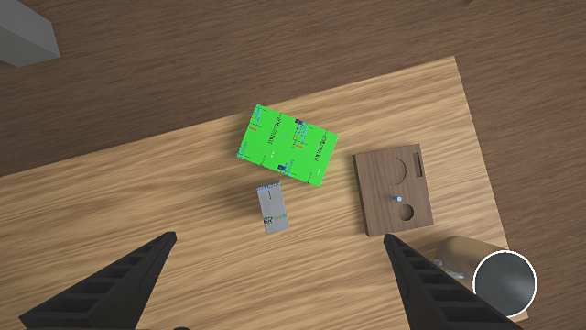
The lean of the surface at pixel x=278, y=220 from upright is 90°.
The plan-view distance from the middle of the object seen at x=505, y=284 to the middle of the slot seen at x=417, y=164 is 192 millimeters.
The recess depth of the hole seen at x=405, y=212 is 10 millimeters.
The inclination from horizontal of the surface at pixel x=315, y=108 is 0°.
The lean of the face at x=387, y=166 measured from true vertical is 90°.
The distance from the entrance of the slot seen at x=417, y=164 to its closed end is 5 millimeters.
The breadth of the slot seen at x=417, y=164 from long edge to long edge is 12 millimeters.
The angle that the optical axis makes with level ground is 87°.
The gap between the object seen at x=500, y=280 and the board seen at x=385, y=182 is 40 millimeters.
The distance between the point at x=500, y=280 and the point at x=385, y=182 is 243 millimeters.
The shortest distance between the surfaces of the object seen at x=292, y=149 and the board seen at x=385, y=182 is 41 millimeters.
